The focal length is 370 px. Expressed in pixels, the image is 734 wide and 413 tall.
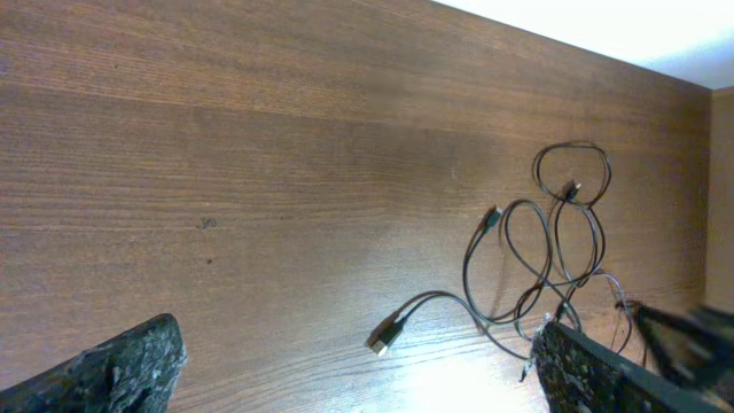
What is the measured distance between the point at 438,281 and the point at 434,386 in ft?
0.41

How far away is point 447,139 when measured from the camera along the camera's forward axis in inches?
17.49

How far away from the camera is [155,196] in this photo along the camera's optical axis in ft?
0.99

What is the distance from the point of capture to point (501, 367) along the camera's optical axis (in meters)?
0.50

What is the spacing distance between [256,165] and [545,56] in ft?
1.44

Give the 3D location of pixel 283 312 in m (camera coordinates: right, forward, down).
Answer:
(-0.080, 0.354, 0.100)

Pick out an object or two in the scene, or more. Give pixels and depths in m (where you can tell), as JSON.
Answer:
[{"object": "USB plug", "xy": [382, 336], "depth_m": 0.406}, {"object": "cables", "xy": [551, 258]}]

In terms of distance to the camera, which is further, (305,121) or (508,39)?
(508,39)

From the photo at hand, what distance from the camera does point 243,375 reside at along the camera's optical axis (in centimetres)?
33.7

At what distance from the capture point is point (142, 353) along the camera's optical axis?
77mm

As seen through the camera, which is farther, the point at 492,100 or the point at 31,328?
the point at 492,100

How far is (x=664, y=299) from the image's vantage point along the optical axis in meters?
0.71

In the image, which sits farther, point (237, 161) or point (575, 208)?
point (575, 208)

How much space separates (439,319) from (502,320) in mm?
109

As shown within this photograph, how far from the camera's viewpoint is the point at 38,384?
2.37 inches

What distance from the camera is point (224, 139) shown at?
325mm

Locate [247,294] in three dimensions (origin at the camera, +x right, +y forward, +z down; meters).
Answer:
(-0.109, 0.337, 0.079)

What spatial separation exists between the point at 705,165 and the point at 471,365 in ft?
2.37
